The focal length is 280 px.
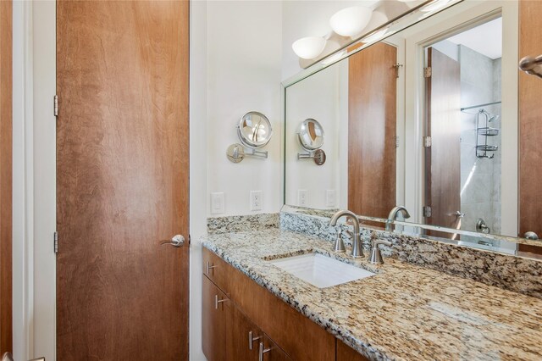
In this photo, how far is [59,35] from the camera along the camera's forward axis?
4.30 ft

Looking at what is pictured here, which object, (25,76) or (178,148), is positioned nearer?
(25,76)

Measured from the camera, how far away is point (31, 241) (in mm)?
1251

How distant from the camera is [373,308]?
2.44 feet

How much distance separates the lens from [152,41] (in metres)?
1.52

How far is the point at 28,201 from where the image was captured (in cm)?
123

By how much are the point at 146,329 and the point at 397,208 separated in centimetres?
144

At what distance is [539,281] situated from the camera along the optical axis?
785 millimetres

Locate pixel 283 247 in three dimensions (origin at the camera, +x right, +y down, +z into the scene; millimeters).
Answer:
(62, 338, 1391)

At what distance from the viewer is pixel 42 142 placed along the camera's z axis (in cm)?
127

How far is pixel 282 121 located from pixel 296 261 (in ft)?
3.29

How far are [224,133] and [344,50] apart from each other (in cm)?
83

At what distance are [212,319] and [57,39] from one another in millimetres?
1566

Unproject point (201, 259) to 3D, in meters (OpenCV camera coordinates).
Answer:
(-0.42, 0.47, 1.65)

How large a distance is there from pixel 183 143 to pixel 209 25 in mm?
734

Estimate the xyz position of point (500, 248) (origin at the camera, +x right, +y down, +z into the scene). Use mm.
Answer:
(732, 218, 885)

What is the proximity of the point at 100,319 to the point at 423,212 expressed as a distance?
162 cm

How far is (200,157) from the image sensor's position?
164 cm

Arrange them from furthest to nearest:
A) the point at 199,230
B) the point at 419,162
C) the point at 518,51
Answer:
the point at 199,230, the point at 419,162, the point at 518,51

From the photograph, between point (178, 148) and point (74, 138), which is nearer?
point (74, 138)

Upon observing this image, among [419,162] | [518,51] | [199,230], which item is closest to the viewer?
[518,51]

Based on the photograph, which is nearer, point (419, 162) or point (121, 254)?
point (419, 162)

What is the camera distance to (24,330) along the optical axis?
48.0 inches
